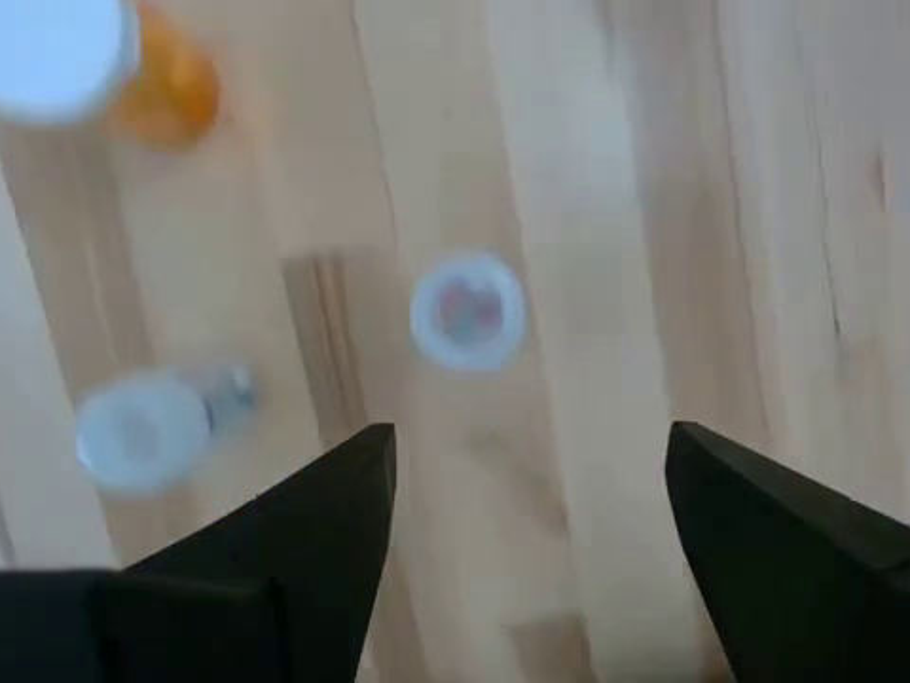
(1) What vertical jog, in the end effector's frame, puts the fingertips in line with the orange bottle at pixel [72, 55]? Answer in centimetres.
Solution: 7.0 centimetres up
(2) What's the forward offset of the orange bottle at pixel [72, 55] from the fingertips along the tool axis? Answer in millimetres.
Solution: 71 millimetres
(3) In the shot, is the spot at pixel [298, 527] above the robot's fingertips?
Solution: no
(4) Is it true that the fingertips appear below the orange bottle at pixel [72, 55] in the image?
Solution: yes
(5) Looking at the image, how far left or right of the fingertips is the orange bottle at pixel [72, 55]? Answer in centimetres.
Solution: 11.1 centimetres left
